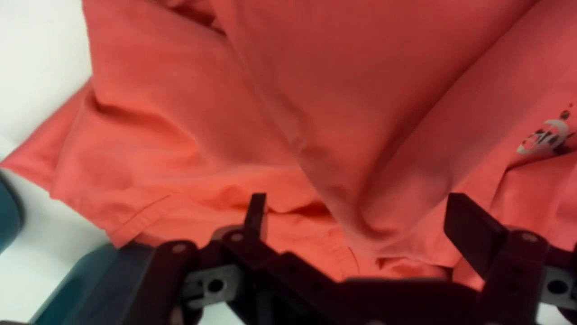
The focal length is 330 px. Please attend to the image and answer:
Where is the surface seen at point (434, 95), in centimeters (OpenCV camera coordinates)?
(7.2, -3.4, 16.4)

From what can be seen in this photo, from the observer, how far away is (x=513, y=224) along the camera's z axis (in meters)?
0.20

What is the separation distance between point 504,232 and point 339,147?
79mm

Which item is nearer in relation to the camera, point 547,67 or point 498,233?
point 498,233

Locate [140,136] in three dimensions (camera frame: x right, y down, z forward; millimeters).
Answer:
(-79, -15, 176)

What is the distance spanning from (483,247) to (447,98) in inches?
2.75

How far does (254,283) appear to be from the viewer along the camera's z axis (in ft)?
0.32

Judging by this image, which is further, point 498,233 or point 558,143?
point 558,143

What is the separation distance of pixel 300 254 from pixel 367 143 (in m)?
0.11

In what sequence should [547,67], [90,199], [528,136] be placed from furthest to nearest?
[90,199], [528,136], [547,67]

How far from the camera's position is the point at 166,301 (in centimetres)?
8.6

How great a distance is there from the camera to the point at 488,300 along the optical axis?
0.08m

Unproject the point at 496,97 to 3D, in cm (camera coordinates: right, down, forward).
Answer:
(9.3, -3.0, 14.9)

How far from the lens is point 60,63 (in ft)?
0.61

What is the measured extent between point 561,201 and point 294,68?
0.18 metres

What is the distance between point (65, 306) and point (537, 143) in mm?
306

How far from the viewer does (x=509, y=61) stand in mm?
146

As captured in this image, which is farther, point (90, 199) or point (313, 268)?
point (90, 199)

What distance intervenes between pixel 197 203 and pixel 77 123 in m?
0.09

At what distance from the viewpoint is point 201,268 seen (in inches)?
4.30

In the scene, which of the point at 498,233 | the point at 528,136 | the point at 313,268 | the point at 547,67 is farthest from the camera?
the point at 528,136

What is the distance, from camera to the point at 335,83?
16.2 centimetres

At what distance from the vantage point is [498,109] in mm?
149
